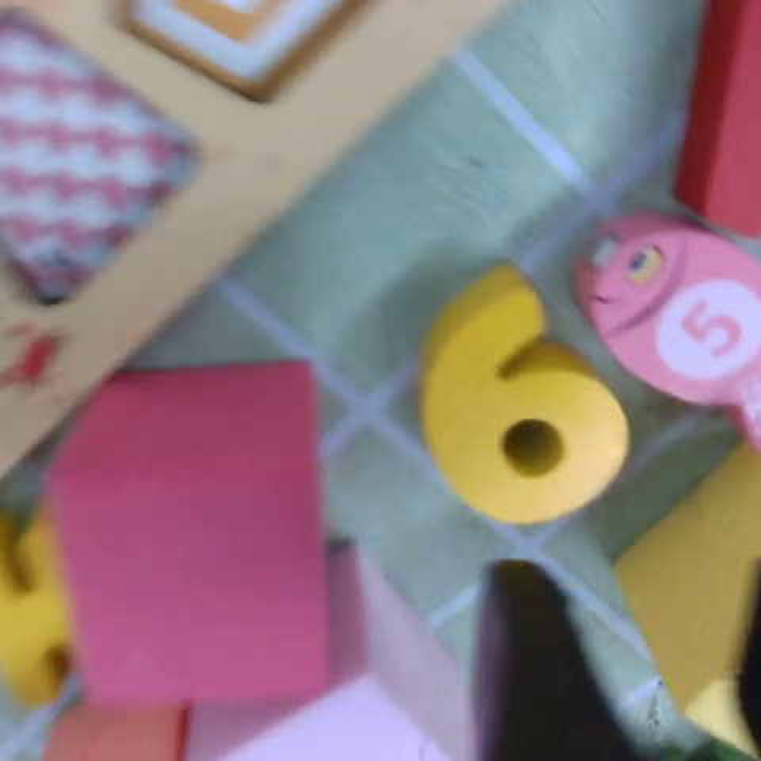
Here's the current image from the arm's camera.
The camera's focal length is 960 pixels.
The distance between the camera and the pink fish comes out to 5 in.
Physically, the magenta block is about 2 in in length.
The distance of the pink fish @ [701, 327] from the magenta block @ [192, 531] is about 3 in.
